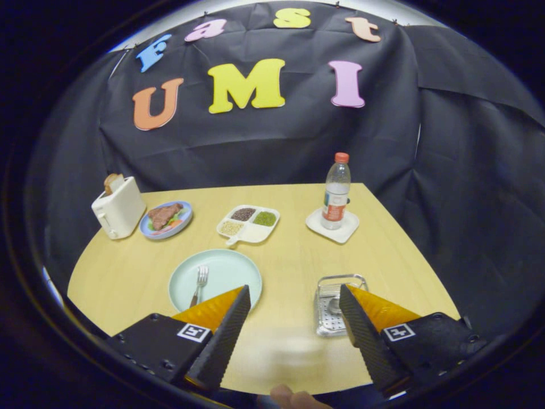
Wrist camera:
Operator: What is the range offset of point (361, 234) behind the metal fork located at (200, 283)? No need to be exact. Spell it out.
Robot: Thirteen centimetres.
Operator: depth from camera for point (392, 241)
No need to be exact. Spell it out.
Robot: Forty-two centimetres.
Operator: Looking at this photo, what's the depth of the divided white dish located at (248, 224)? No need to be exact. Spell it out.
Robot: Fifty-two centimetres.
